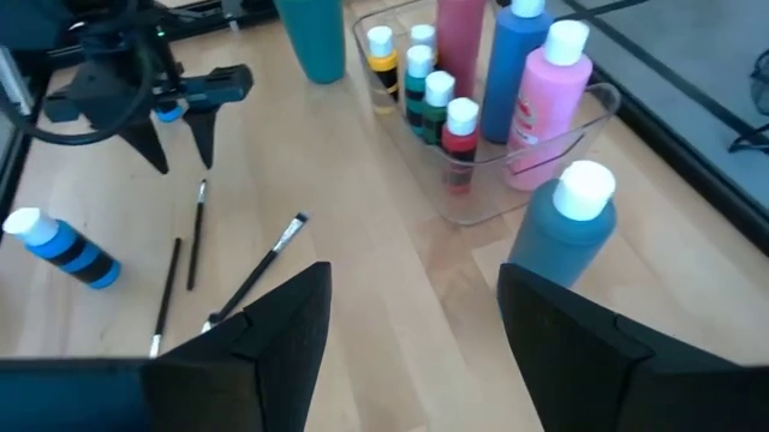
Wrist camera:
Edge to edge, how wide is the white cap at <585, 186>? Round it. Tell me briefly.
Edge to edge, the white cap at <585, 186> spans 1 inch.

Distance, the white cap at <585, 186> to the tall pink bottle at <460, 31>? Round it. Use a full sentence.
The straight-line distance between the white cap at <585, 186> and the tall pink bottle at <460, 31> is 10 inches.

